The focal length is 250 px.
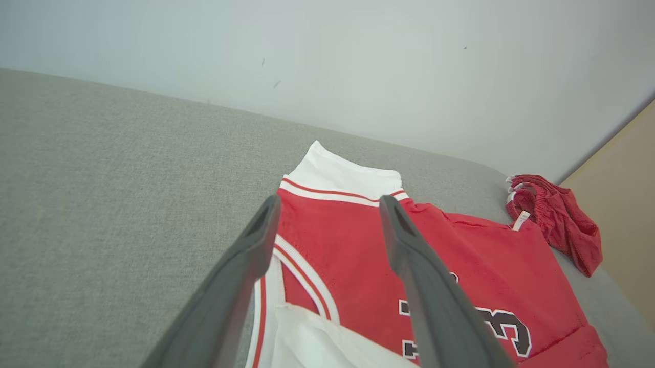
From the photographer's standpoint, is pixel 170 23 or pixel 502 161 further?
pixel 502 161

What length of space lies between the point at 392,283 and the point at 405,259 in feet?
0.51

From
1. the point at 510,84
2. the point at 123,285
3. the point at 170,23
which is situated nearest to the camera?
the point at 123,285

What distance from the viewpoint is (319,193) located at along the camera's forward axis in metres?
0.26

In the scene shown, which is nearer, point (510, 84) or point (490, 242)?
point (490, 242)

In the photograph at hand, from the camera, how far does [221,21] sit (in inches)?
14.80

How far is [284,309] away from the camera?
0.17 metres

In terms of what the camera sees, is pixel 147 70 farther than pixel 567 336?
Yes

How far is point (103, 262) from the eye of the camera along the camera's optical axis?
0.15m

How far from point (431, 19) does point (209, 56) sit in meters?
0.41

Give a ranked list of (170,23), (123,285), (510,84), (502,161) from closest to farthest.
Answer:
(123,285)
(170,23)
(510,84)
(502,161)

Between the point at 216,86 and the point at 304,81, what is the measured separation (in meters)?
0.16

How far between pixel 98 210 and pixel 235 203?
3.90 inches

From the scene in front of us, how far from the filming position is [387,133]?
2.009ft

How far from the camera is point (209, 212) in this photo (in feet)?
0.68

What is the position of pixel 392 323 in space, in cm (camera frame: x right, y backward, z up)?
(5.1, -19.3, -10.4)

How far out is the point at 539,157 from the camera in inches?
33.69

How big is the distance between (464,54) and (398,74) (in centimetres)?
15.7

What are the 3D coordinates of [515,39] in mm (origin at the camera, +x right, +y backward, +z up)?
(417, -527, 346)

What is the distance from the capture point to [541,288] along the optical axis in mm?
295

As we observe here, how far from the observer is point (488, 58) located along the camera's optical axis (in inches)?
21.37

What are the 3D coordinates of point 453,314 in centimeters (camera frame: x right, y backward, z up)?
(2.9, -5.7, -2.9)

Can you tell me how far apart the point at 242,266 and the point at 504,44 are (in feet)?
2.35
